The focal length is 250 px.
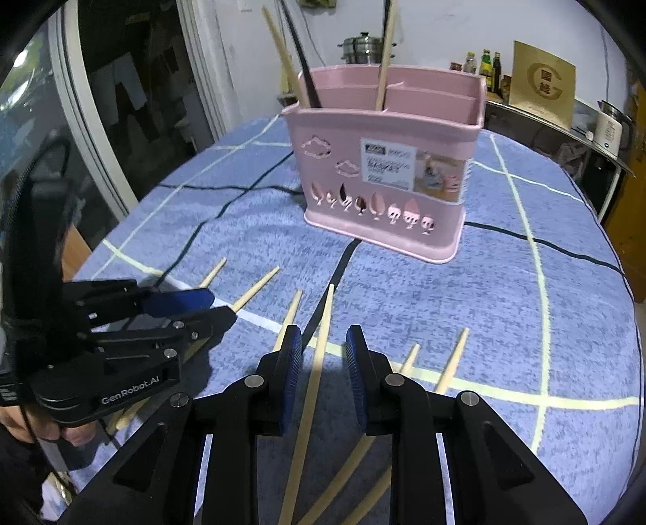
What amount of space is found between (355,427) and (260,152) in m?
0.415

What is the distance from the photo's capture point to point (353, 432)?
0.371 feet

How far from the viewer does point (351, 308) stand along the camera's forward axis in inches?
6.54

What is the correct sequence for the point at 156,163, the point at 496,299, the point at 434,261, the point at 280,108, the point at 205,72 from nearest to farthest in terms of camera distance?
the point at 496,299 → the point at 434,261 → the point at 205,72 → the point at 280,108 → the point at 156,163

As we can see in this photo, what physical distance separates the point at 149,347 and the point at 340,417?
110 mm

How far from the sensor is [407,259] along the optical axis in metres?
0.185

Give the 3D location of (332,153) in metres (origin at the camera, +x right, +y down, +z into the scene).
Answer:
(0.009, -0.087, 0.168)

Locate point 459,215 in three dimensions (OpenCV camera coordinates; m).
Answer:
(0.100, -0.040, 0.157)

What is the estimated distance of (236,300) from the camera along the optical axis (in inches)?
7.28

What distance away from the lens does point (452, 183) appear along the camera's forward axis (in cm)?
13.3

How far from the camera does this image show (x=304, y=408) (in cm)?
12.6

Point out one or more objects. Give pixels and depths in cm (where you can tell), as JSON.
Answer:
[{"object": "basket", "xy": [384, 133], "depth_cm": 13.4}, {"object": "cardboard sign", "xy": [541, 81]}, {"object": "dark glass door", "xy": [121, 101]}, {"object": "white kettle", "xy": [610, 125]}]

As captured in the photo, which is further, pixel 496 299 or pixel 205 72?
pixel 205 72

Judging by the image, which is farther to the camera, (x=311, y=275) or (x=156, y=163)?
(x=156, y=163)

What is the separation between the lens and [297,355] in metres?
0.106

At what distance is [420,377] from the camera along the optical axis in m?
0.126

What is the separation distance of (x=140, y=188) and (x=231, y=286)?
3.204 metres

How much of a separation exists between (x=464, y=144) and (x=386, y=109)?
0.076 m
